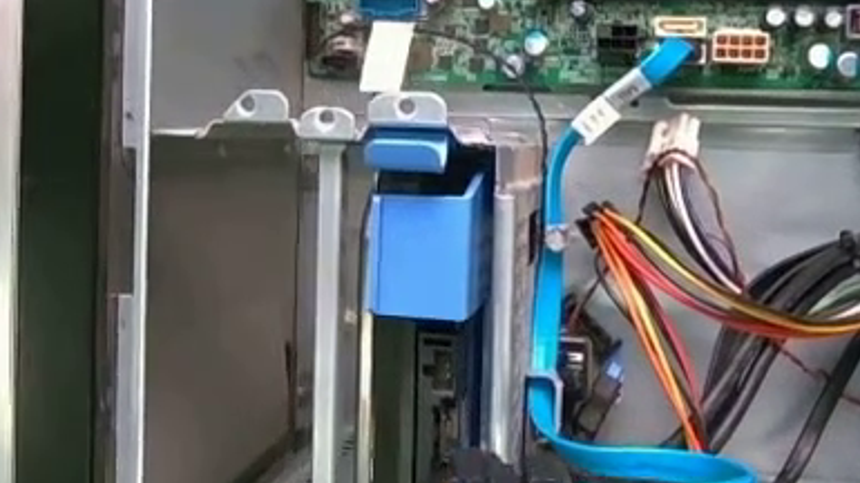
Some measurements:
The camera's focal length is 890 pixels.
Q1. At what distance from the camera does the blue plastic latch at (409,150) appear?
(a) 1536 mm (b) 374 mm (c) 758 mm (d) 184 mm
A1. d

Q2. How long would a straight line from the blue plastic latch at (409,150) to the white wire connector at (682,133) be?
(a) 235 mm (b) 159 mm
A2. b

